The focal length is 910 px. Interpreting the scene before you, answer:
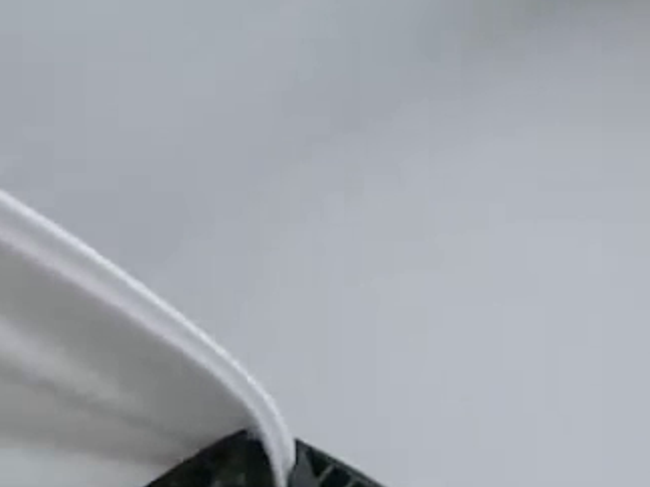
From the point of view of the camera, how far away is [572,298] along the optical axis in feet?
1.66

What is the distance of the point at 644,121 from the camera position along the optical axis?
63.0cm

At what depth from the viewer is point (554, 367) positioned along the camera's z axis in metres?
0.46

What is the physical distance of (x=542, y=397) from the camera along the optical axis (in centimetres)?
45.1

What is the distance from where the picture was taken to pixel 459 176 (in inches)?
27.37

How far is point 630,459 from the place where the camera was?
0.39 metres

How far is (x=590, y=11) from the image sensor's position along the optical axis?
850 mm

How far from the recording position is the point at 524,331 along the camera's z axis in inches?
19.72

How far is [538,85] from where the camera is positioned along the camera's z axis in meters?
0.77

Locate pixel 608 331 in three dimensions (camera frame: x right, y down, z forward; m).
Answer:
(0.146, 0.045, 0.468)
